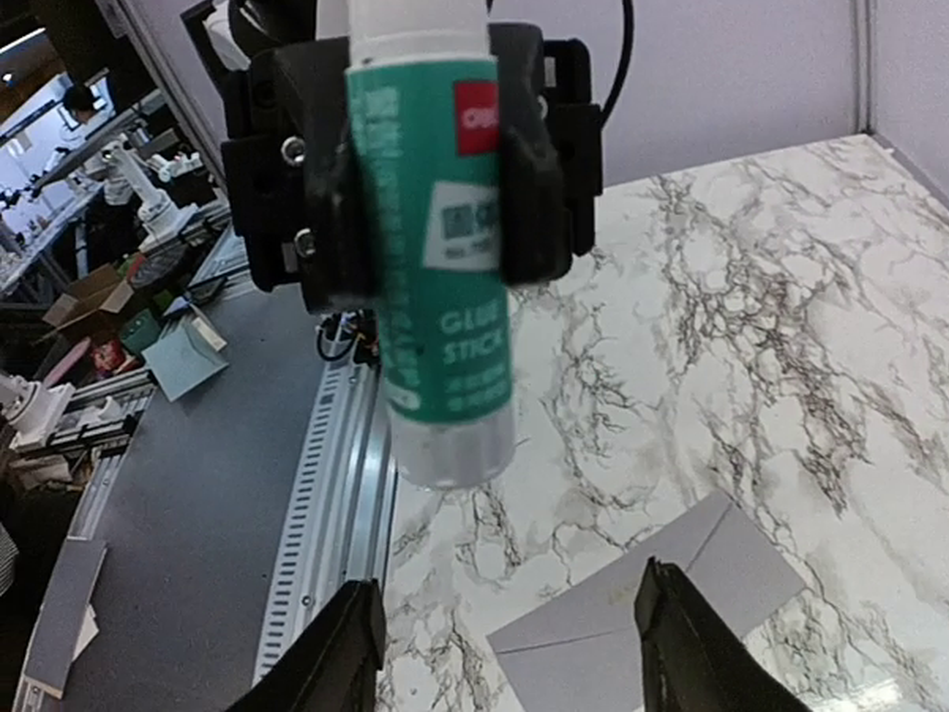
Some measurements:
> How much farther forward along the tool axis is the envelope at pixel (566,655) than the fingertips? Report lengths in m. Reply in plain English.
About 0.147 meters.
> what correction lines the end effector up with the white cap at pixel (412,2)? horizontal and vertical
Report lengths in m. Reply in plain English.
Move the gripper 0.010 meters to the left and 0.098 meters up.
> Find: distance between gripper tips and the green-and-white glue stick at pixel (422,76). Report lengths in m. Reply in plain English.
Something like 0.089 meters.
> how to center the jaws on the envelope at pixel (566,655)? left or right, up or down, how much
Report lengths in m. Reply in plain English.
Roughly 0.054 meters to the right and 0.279 meters down.
